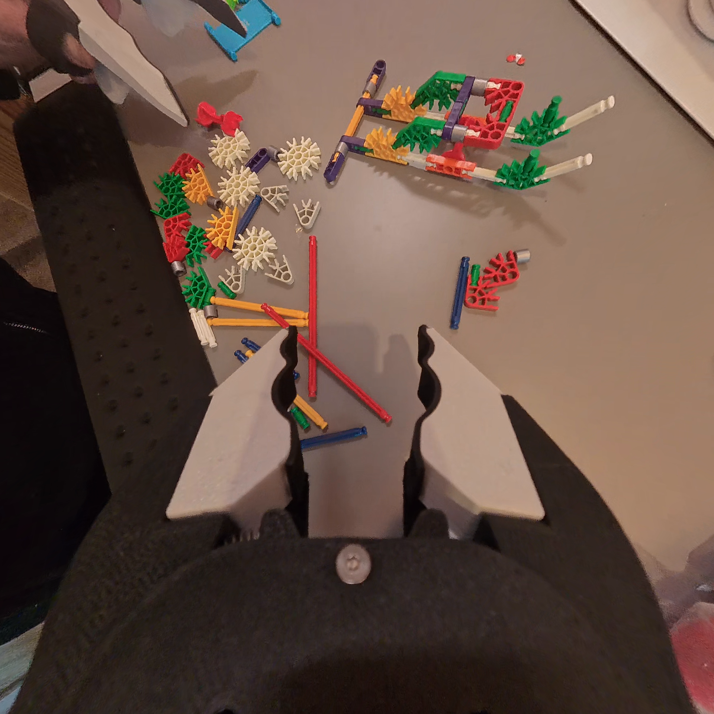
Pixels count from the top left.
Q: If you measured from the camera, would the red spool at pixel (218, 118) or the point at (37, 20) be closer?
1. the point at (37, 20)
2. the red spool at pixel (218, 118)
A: 1
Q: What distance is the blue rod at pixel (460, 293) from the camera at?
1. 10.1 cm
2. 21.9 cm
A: 2
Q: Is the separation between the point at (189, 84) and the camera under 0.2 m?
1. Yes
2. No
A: 2
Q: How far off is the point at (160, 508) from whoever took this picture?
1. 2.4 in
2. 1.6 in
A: 1
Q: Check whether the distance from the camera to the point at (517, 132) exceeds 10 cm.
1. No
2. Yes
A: 2
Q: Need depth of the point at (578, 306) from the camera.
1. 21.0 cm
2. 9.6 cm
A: 1
